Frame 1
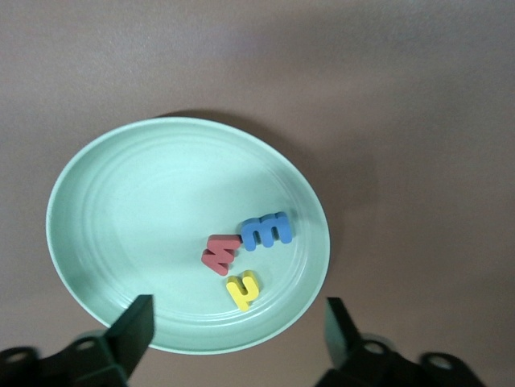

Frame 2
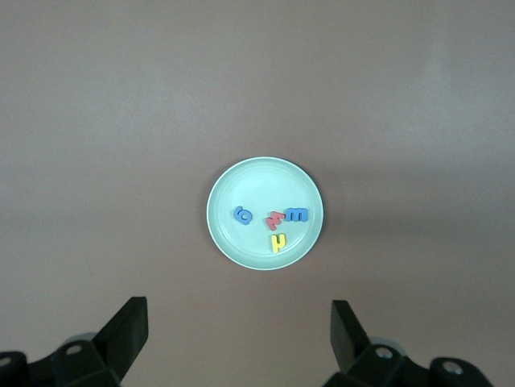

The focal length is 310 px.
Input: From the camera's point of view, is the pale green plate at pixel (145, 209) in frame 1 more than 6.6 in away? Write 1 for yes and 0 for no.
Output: 1
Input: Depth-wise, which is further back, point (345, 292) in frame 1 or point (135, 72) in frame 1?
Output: Of point (345, 292) in frame 1 and point (135, 72) in frame 1, the one with the larger depth is point (345, 292) in frame 1.
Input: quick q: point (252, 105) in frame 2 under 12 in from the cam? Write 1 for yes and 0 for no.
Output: 0
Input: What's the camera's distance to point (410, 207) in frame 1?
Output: Point (410, 207) in frame 1 lies at roughly 9.4 in from the camera.
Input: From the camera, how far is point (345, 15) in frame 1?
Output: The distance between the lens and point (345, 15) in frame 1 is 7.3 in.
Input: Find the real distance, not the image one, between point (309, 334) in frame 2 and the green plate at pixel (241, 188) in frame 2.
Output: The distance separating point (309, 334) in frame 2 and the green plate at pixel (241, 188) in frame 2 is roughly 12.3 in.
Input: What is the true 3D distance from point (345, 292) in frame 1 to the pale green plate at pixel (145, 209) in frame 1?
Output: As the crow flies, point (345, 292) in frame 1 to the pale green plate at pixel (145, 209) in frame 1 is 7.1 in.
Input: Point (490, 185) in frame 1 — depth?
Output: Looking through the camera, point (490, 185) in frame 1 is about 9.1 in away.
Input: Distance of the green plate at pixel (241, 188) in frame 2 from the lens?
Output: Looking through the camera, the green plate at pixel (241, 188) in frame 2 is about 21.6 in away.
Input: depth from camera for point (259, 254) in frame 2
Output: The picture puts point (259, 254) in frame 2 at a depth of 22.3 in.
